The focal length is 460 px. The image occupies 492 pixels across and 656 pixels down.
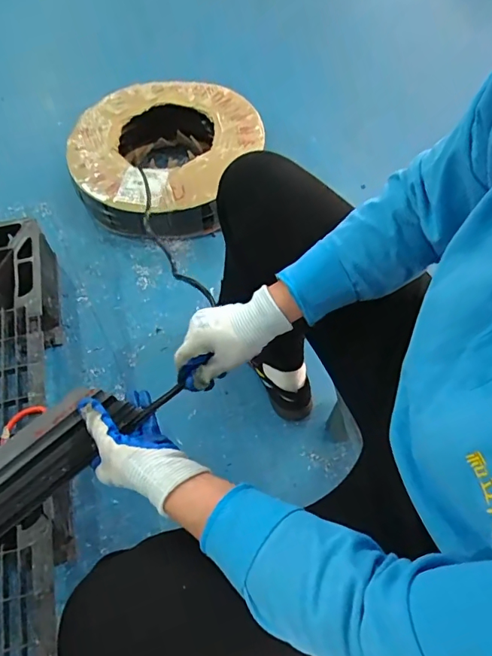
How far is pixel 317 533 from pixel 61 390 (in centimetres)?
67.3

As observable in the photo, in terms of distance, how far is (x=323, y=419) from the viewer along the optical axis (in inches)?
34.57

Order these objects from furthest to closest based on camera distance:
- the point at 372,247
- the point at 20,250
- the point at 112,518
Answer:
the point at 20,250 > the point at 112,518 > the point at 372,247

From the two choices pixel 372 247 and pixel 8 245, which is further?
pixel 8 245

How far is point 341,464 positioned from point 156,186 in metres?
0.71

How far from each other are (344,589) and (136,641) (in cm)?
19.8

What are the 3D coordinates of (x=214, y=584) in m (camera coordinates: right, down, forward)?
(-0.030, 0.242, 0.414)

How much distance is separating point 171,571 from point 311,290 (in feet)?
1.04

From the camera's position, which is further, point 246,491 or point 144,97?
point 144,97

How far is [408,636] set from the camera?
0.25 meters

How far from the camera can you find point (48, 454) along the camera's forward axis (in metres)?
0.48

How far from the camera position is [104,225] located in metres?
1.12

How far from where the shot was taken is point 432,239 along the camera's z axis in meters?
0.44

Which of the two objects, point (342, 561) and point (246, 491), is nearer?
point (342, 561)

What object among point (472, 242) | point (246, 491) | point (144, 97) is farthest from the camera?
point (144, 97)

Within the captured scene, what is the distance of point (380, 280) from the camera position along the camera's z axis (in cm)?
49.9

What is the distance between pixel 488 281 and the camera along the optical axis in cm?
28.9

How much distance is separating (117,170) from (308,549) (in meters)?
0.97

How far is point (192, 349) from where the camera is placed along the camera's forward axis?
19.59 inches

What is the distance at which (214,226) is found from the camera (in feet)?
3.64

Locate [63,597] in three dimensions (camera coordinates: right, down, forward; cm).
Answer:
(-31.0, 45.8, 72.7)

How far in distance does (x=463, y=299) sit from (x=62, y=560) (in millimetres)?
767

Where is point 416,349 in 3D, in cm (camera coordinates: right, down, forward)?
(13.9, 1.8, 38.2)
